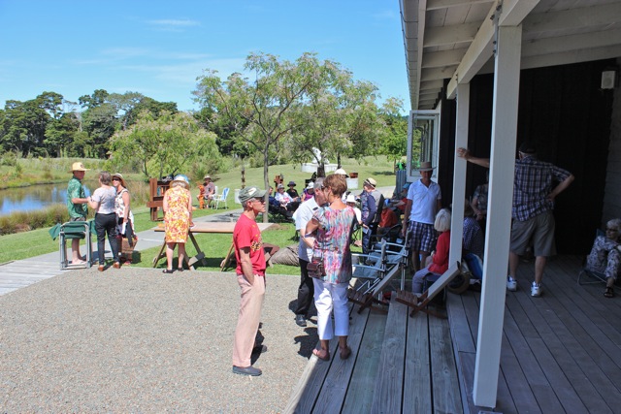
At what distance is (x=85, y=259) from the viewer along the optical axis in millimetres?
8859

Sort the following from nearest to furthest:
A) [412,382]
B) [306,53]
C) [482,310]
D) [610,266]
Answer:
[482,310]
[412,382]
[610,266]
[306,53]

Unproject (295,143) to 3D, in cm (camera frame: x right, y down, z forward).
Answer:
(-54, -228, 1750)

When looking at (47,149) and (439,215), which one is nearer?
(439,215)

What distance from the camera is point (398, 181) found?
18.2 meters

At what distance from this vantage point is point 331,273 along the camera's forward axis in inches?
152

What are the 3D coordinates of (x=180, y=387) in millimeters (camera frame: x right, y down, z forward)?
(-1083, 1508, 4051)

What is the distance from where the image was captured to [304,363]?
178 inches

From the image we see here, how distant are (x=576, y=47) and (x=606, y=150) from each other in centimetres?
373

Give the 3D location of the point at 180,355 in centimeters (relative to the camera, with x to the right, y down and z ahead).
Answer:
(-126, 144, 471)

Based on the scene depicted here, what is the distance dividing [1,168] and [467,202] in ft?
151

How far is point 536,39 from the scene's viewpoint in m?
3.17

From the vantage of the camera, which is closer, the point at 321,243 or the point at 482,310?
the point at 482,310

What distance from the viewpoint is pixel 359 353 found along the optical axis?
417cm

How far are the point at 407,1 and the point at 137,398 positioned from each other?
3494 mm

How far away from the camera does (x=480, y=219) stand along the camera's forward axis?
6586 millimetres

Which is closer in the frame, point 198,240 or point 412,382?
point 412,382

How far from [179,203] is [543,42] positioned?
6055 millimetres

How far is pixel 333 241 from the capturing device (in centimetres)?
390

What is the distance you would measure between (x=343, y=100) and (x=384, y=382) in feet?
47.4

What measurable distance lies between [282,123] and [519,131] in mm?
8317

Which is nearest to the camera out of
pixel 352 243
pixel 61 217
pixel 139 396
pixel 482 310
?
pixel 482 310

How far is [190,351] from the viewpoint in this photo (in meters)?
4.81
